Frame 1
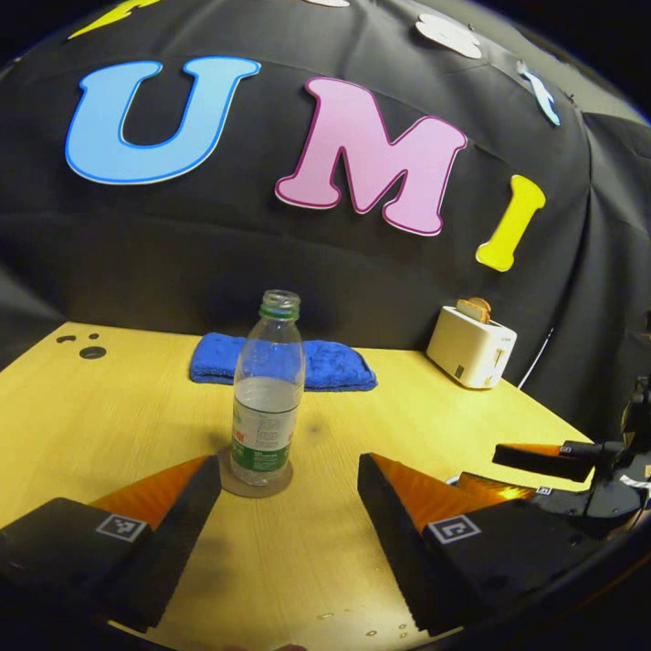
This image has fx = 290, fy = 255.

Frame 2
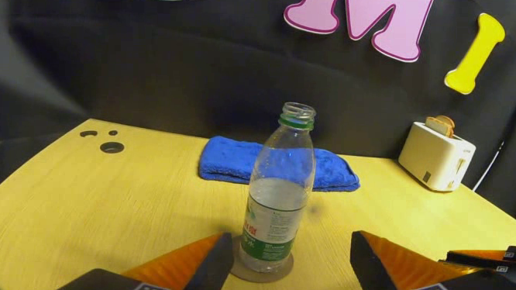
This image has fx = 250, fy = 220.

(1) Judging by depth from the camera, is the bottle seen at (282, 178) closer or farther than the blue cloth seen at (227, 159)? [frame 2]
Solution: closer
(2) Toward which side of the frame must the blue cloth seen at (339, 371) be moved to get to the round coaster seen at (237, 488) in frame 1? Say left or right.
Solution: left
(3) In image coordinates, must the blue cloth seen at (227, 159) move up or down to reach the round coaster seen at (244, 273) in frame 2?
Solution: down
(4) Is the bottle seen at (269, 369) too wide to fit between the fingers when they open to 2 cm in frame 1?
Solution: yes
